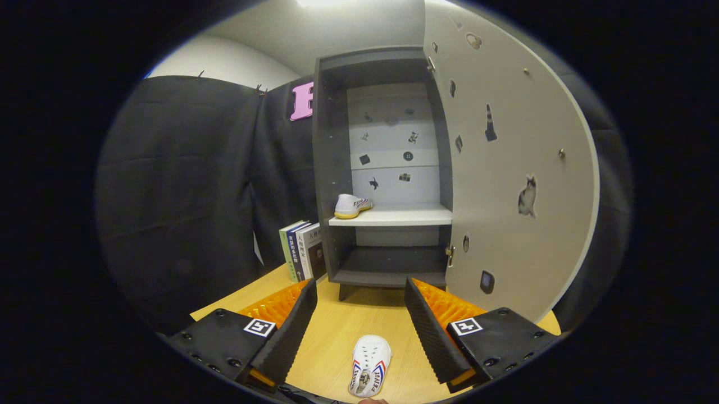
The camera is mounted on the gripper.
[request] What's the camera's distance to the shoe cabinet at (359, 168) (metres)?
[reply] 0.697 m
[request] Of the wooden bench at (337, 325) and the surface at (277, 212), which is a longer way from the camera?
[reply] the surface at (277, 212)
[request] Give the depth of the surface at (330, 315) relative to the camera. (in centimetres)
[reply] 44.5 cm
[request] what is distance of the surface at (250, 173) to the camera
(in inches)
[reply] 36.1 in
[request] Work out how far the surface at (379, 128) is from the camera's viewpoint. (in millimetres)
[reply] 660 mm
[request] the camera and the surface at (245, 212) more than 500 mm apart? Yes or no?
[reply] yes
